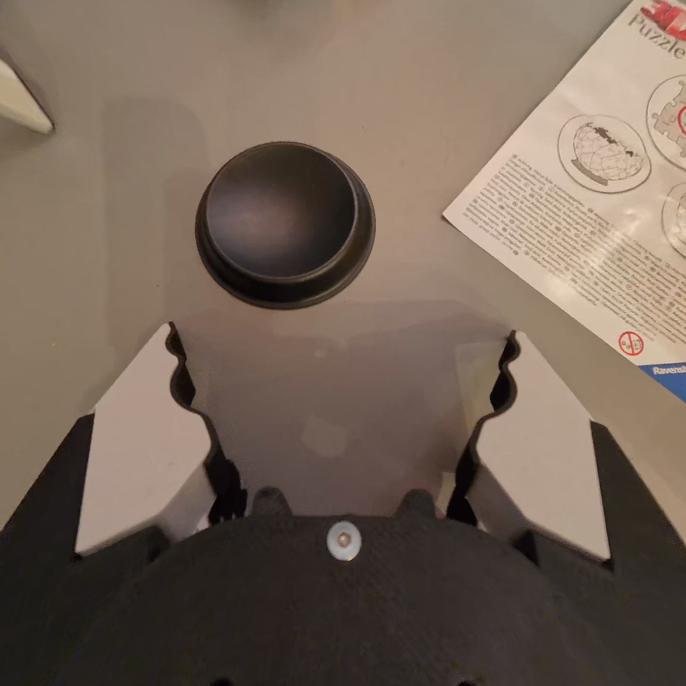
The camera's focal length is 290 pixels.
**I'd like to know the distance between the surface at x=202, y=301 and the surface at x=424, y=387.**
Around 11.6 centimeters.

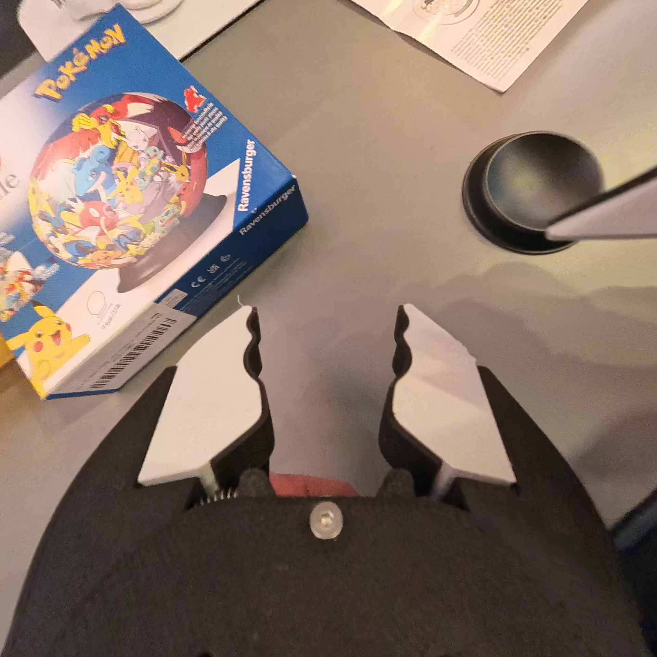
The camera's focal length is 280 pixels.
**I'd like to know the distance between the surface at x=266, y=359 and the surface at x=69, y=201.**
Around 15.7 centimeters.

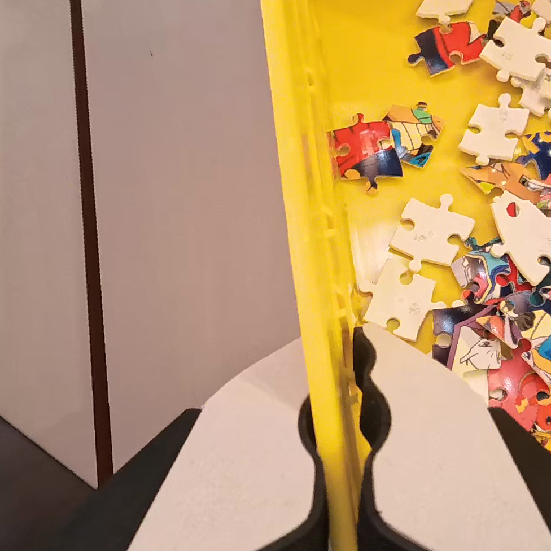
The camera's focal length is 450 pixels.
**I'd like to know the distance between the surface at x=535, y=123 and the surface at x=226, y=355.**
Around 17.7 centimeters.

